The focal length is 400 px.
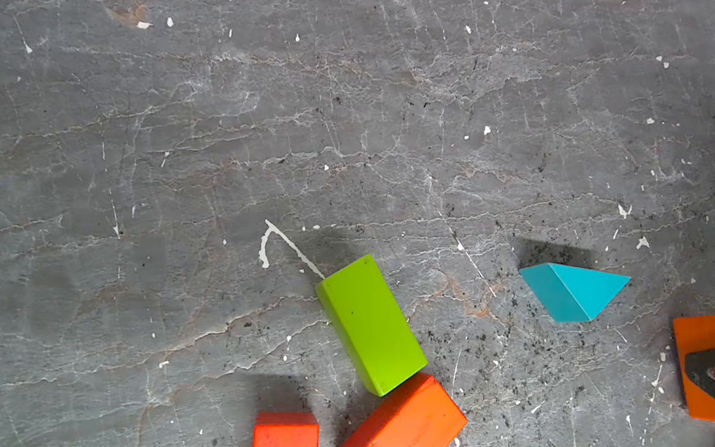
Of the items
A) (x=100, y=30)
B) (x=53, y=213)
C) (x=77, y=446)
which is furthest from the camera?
(x=100, y=30)

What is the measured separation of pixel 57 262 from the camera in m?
0.200

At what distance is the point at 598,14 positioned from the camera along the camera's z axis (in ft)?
1.050

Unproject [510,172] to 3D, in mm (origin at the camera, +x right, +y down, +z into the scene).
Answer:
(100, -30, 269)

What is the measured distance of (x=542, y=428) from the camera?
23.1cm

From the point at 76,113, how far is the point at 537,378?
29.4 centimetres

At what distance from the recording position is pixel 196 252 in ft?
0.705

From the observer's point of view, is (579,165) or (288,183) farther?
(579,165)

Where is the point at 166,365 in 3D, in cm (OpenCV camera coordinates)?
(-9.6, 6.7, 19.8)

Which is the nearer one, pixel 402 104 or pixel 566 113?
pixel 402 104

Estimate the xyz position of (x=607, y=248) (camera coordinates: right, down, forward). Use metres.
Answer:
(0.169, 0.017, 0.271)

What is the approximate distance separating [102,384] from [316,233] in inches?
5.02

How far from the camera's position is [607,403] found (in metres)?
0.243

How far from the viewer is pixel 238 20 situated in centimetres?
25.3

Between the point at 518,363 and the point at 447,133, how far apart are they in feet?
0.463

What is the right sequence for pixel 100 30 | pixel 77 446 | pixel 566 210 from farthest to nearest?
pixel 566 210
pixel 100 30
pixel 77 446

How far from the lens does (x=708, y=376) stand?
0.233 meters

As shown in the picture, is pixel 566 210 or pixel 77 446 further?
pixel 566 210

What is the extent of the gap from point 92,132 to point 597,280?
0.287 meters

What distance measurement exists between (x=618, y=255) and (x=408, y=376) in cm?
17.8

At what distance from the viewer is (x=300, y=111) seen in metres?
0.247

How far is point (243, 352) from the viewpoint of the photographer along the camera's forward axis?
20.7cm

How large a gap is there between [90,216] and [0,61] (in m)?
0.090
